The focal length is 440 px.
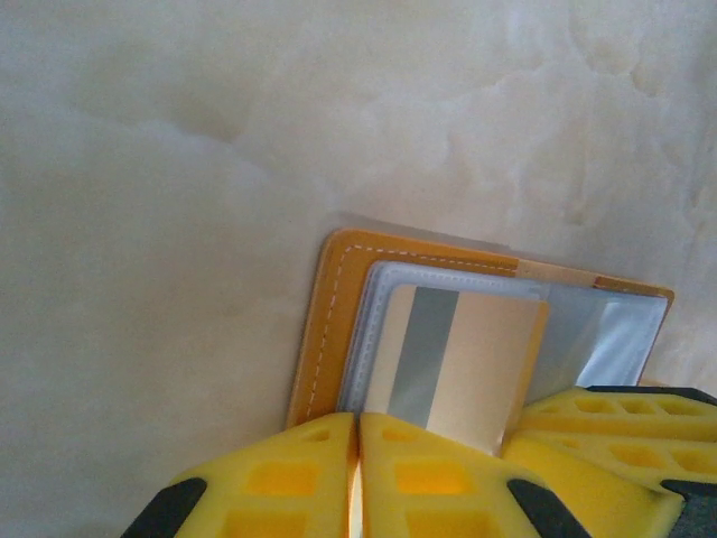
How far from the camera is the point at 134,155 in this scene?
63 millimetres

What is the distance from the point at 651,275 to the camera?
0.573 ft

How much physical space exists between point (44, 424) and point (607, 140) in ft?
0.50

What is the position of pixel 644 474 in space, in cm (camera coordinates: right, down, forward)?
(6.6, 4.5, 9.8)

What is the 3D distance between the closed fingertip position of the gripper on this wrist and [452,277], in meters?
0.04

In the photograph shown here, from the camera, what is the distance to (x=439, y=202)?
0.10 m

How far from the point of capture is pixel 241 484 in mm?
64

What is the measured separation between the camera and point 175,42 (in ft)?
0.20

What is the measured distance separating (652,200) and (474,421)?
10.7cm

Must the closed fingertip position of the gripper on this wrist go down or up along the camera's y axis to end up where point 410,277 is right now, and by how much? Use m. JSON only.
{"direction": "up", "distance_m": 0.033}

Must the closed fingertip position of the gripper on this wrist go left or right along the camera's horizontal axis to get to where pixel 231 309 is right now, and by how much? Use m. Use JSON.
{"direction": "left", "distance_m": 0.022}

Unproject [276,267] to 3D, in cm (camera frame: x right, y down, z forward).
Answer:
(-1.4, -0.1, 8.0)

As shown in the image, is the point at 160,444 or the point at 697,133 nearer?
the point at 160,444

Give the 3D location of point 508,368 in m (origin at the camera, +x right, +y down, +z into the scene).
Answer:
(0.042, 0.026, 0.119)

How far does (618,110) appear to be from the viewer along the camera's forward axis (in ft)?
0.42

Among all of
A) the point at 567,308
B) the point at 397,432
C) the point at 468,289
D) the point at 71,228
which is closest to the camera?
the point at 71,228

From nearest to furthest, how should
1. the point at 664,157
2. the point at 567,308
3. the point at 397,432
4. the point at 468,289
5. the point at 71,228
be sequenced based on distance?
the point at 71,228
the point at 397,432
the point at 468,289
the point at 567,308
the point at 664,157

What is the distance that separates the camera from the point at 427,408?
0.349 ft

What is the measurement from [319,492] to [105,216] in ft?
0.16

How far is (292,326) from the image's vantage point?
0.09 metres

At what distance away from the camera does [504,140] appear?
0.10 m

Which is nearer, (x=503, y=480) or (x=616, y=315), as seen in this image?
(x=503, y=480)

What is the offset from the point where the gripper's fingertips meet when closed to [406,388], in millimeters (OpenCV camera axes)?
(12, -8, 7)

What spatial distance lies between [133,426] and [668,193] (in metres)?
0.19

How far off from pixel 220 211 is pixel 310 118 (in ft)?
0.07

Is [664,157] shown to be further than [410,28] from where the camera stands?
Yes

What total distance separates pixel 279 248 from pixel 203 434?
0.04 metres
